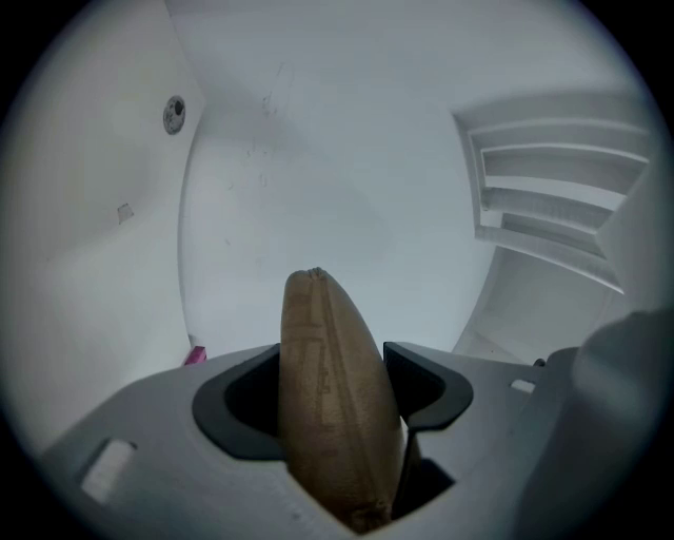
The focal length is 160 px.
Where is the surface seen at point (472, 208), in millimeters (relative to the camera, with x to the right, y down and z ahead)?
(757, -325, 696)

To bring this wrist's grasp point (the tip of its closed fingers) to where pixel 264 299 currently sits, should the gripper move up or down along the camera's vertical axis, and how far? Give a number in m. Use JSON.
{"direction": "down", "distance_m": 0.037}

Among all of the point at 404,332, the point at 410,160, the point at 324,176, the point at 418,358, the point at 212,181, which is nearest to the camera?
the point at 418,358

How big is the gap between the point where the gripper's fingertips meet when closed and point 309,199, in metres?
0.37

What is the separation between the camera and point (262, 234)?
0.37 m

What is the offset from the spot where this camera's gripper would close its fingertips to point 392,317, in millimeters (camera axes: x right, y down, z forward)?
(238, 173, 549)

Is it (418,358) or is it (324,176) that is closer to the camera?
(418,358)

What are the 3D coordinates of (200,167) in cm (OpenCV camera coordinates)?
(-30.8, -22.7, 26.0)

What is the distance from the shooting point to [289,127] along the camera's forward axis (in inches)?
12.15

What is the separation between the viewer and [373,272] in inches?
21.18

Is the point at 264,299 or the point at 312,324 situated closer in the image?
the point at 312,324

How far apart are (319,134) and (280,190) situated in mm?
183

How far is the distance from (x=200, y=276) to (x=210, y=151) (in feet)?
1.00

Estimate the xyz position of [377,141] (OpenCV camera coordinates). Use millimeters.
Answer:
(126, -382, 404)

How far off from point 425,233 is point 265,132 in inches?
25.06

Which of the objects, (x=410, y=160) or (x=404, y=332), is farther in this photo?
(x=404, y=332)

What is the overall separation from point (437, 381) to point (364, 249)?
0.46 m

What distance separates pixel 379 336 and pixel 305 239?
54.0cm

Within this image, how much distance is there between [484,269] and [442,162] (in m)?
1.00

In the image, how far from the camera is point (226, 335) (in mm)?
401

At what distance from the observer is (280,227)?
1.249ft

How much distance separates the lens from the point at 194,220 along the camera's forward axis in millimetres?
291

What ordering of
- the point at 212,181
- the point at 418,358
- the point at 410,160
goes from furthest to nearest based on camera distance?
the point at 410,160, the point at 212,181, the point at 418,358

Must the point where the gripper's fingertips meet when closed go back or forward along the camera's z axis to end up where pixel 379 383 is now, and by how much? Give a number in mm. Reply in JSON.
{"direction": "back", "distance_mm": 44}

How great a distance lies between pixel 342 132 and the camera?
0.36 m

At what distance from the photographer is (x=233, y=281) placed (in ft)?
1.22

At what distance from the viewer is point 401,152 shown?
44.4cm
